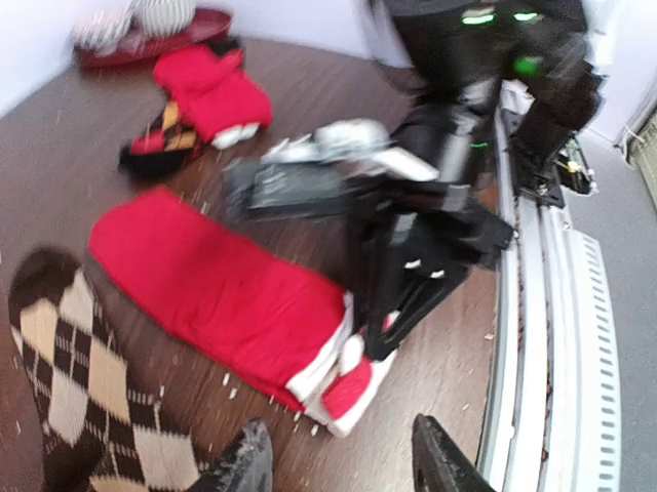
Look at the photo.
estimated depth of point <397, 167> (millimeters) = 163
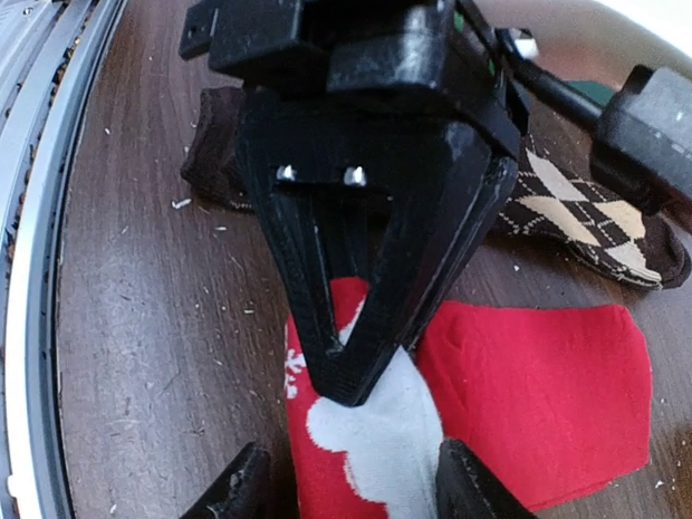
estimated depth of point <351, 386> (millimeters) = 98
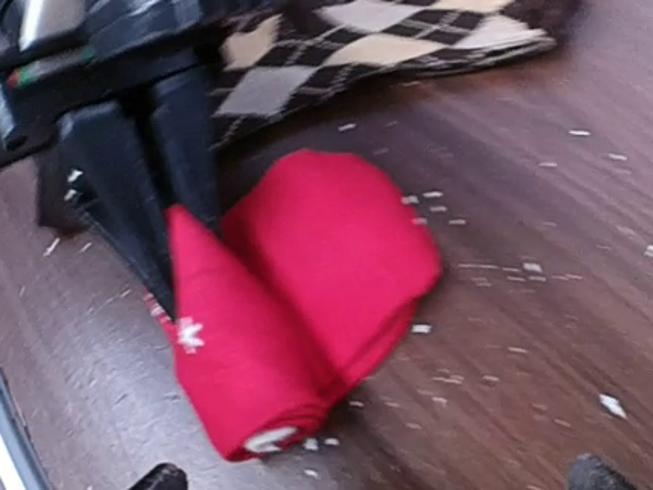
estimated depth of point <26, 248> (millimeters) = 236
